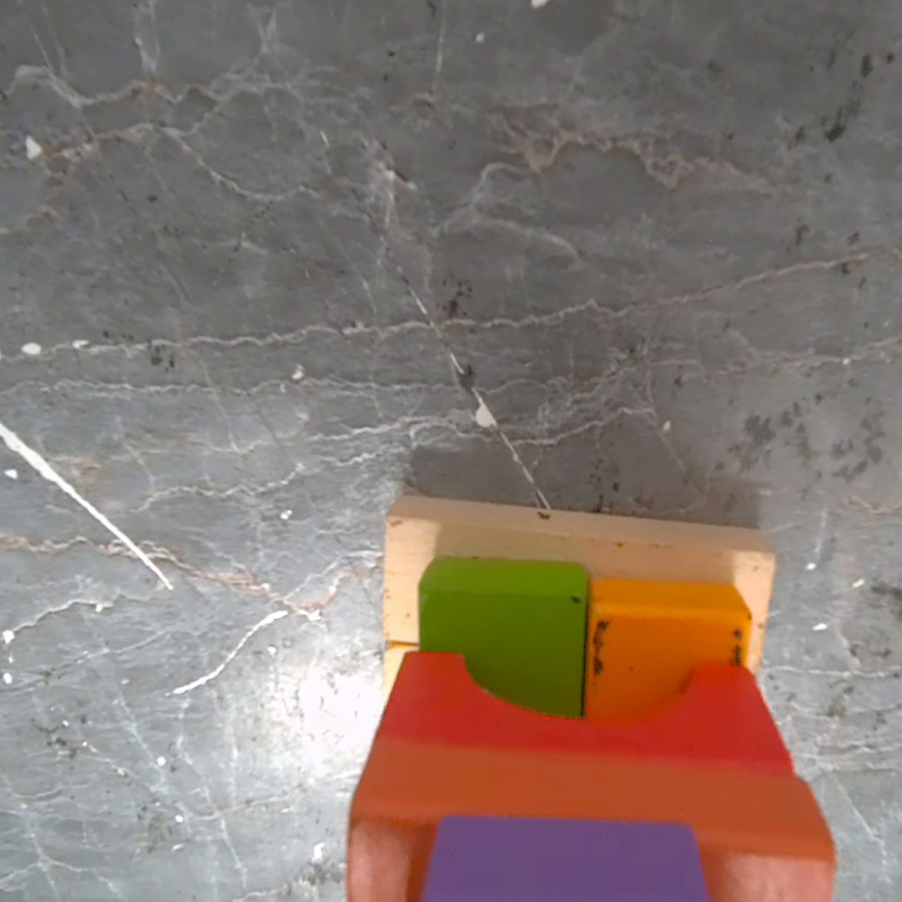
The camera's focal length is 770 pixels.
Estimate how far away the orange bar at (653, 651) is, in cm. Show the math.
Real span: about 2.8 cm
Endpoints: (589, 649), (747, 655)
Apparent span = sqrt((747 - 589)^2 + (655 - 649)^2) = 158 px
Distance from the camera = focal length * real span / apparent span = 770 * 2.8 / 158 = 13.6 cm
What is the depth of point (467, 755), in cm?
10.4
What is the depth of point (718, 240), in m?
0.14
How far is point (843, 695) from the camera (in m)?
0.17
